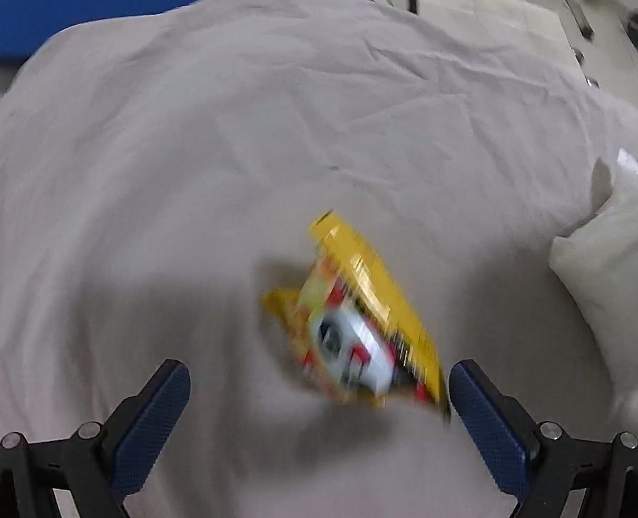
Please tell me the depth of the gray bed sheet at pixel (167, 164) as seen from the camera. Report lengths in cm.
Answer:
15.4 centimetres
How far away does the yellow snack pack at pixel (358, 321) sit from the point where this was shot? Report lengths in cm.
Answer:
9.3 centimetres
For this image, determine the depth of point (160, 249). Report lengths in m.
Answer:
0.152 metres
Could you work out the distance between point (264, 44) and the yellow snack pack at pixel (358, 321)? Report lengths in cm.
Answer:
16.3 centimetres
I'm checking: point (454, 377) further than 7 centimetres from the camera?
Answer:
yes
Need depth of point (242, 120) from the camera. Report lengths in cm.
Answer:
15.5 centimetres
